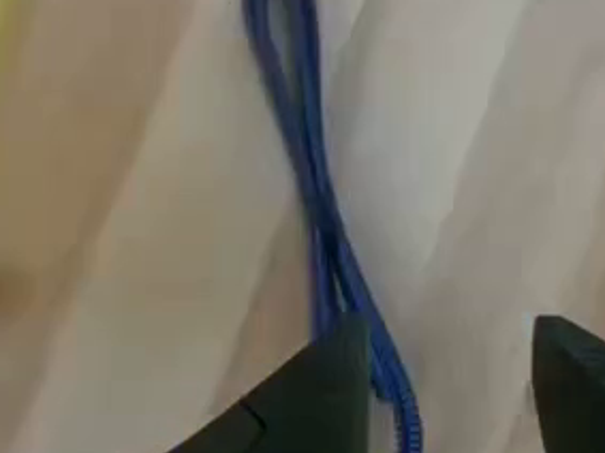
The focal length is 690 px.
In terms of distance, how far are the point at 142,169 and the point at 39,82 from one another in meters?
0.035

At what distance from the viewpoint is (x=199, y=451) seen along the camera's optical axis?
6.5 centimetres

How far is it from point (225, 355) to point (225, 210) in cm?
4.2

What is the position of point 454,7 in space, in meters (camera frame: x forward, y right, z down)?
(0.206, 0.046, -0.067)

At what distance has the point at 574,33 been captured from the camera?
0.690 ft

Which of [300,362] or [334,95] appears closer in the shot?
[300,362]

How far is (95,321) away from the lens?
0.200 m

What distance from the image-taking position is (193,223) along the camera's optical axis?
0.661ft

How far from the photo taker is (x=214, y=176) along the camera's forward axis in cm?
20.3

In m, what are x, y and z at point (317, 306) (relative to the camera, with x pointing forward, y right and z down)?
(0.205, 0.005, 0.024)

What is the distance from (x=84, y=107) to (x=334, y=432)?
0.150 m

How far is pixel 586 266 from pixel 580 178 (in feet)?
0.093

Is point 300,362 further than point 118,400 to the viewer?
No

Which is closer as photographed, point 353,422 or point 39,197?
point 353,422

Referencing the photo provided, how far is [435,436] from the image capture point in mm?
209

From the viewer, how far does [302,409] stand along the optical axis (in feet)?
0.239

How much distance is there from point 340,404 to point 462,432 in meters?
0.148

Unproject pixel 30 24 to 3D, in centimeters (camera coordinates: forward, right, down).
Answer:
(19.7, -7.3, -5.5)

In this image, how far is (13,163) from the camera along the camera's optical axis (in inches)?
7.73

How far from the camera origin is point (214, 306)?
0.203 meters

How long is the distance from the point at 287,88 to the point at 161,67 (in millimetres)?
35
